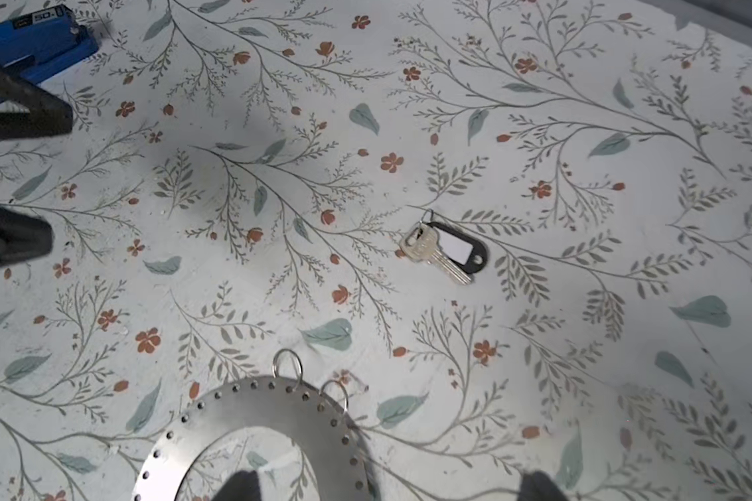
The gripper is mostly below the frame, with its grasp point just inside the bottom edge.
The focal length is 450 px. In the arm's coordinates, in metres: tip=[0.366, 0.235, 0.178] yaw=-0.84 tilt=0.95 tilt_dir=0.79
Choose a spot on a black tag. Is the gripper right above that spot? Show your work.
Black tag: at (448, 251)
Spot straight below the gripper: (413, 492)
Gap right in the picture ≈ 0.027 m
Gap up in the picture ≈ 0.133 m
Picture right, in the arm's axes = (cos(yaw), sin(yaw)) = (cos(-0.84), sin(-0.84)) = (0.667, -0.745)
Picture up, in the arm's axes = (-sin(yaw), cos(yaw)) = (0.745, 0.667)
Move = gap right · picture right + gap up · picture up = 0.027 · (0.667, -0.745) + 0.133 · (0.745, 0.667) = (0.117, 0.069) m
Goal = tip + move = (0.366, 0.235) + (0.117, 0.069) = (0.483, 0.304) m
Distance to move = √(0.117² + 0.069²) = 0.136 m
Lined up (within 0.02 m)? 0.136 ≥ 0.02, so no
